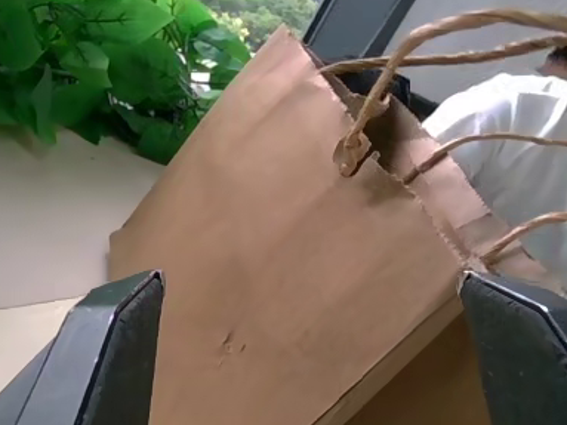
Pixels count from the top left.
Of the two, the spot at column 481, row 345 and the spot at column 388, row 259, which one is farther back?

the spot at column 388, row 259

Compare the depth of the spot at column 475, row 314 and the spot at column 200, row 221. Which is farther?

the spot at column 200, row 221

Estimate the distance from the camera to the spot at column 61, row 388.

6.5 cm

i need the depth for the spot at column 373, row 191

16.4 cm

